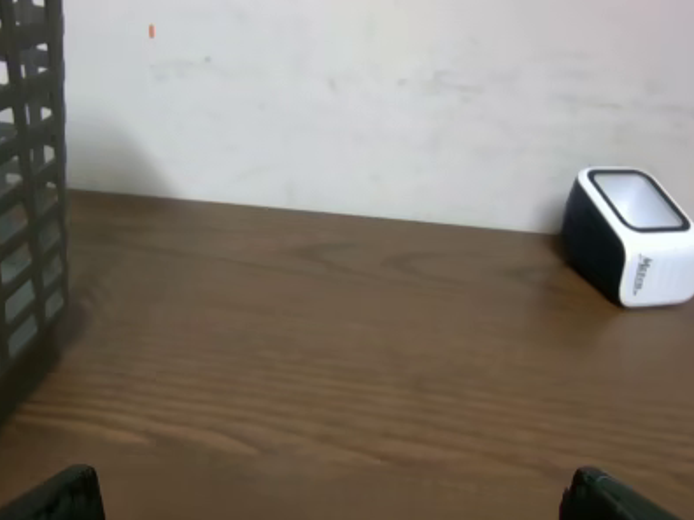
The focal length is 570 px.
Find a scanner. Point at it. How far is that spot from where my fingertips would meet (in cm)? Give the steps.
Where the fingertips would meet: pixel (323, 498), depth ≈ 9.5 cm
Scanner: pixel (635, 237), depth ≈ 47.0 cm
Forward = object depth − fingertip depth = 47.0 − 9.5 = 37.5 cm
Right of the fingertips ≈ 25.5 cm
Down from the fingertips ≈ -8.4 cm
Straight-line distance = √(forward² + right² + down²) = √(37.5² + 25.5² + (-8.4)²) = 46.1 cm
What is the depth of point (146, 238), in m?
0.533
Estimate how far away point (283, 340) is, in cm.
41.3
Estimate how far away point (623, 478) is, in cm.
32.6
